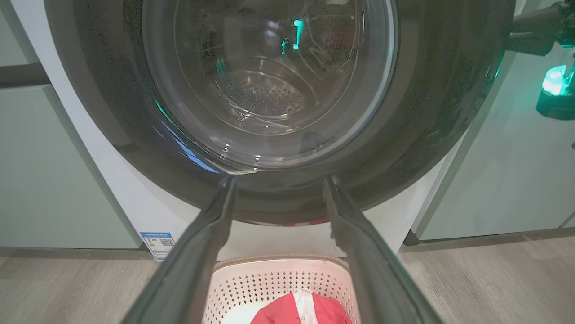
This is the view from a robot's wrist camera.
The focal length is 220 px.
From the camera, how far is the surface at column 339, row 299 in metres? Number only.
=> 0.433
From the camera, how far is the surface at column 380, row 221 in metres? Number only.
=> 0.467
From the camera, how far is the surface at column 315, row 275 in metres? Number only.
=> 0.440
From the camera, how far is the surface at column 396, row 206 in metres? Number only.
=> 0.441
